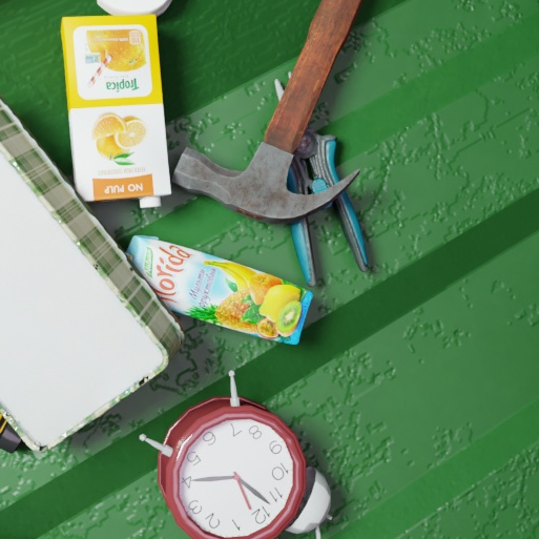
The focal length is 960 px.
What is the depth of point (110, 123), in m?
0.604
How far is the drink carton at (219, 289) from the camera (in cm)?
63.5
